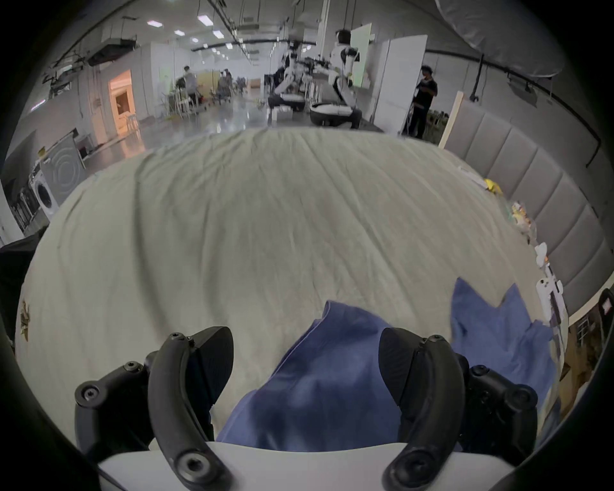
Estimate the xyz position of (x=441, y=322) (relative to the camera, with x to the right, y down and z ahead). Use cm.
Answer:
(15.4, 8.8, 16.1)

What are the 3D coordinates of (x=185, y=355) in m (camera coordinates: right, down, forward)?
(-0.049, 0.044, 0.054)

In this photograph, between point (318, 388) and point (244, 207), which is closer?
point (318, 388)

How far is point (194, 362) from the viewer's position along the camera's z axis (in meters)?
0.056

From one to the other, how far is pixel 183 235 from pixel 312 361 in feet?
0.698

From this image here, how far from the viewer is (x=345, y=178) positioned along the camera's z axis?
0.332 meters

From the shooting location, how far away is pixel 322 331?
147mm

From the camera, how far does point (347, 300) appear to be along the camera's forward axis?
17.3 centimetres

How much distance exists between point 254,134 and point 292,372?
1.949ft

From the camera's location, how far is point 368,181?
33.9 centimetres

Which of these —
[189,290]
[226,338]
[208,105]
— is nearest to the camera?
[226,338]

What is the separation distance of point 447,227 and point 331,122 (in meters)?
2.418

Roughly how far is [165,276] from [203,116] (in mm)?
4522

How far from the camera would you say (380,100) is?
7.421 feet

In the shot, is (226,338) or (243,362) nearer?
(226,338)

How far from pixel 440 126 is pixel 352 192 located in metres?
4.779

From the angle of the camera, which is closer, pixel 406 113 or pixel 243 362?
pixel 243 362

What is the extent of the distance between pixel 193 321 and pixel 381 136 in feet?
2.712

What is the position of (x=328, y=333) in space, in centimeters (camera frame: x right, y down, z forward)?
(1.8, 7.6, 14.7)

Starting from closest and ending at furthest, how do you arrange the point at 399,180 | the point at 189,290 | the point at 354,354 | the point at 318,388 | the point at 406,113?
the point at 318,388 < the point at 354,354 < the point at 189,290 < the point at 399,180 < the point at 406,113

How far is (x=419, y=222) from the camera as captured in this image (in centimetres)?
27.2

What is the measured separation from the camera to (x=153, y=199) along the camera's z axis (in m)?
0.249

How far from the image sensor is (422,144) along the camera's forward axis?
69.1cm
